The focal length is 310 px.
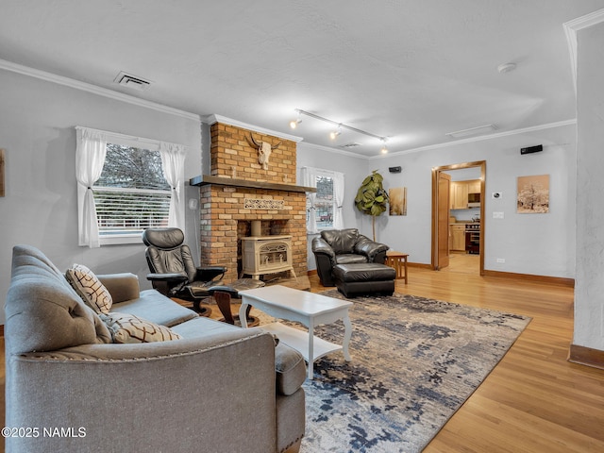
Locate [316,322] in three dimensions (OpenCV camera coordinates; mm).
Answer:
(100, 657, 2125)

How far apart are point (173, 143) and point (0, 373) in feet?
9.71

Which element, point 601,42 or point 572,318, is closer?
point 601,42

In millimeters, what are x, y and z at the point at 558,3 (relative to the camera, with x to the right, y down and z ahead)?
(1787, -1557, 2160)

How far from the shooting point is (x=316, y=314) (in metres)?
2.10

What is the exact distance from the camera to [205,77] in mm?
3271

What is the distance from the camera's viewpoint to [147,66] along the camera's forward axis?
3027 mm

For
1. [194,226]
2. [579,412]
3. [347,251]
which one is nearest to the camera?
[579,412]

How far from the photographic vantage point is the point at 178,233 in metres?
3.85

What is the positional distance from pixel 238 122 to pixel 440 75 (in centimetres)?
278

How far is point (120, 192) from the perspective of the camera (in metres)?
3.80

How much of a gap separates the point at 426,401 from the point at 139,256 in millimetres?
3567

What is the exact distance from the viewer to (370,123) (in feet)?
15.9

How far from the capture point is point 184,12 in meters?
2.26

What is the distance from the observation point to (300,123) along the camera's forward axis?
4.78m

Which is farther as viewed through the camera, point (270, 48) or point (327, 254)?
point (327, 254)

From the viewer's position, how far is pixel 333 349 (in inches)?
90.3

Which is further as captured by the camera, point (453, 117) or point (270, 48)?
point (453, 117)

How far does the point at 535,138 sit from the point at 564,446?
5.16 metres

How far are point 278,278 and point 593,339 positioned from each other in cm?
385

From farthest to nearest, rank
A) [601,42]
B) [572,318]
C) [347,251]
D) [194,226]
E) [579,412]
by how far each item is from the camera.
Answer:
[347,251] > [194,226] > [572,318] > [601,42] > [579,412]

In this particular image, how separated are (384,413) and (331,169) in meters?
5.29

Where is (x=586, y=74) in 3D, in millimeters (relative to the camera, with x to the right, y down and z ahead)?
(2117, -1134, 2305)
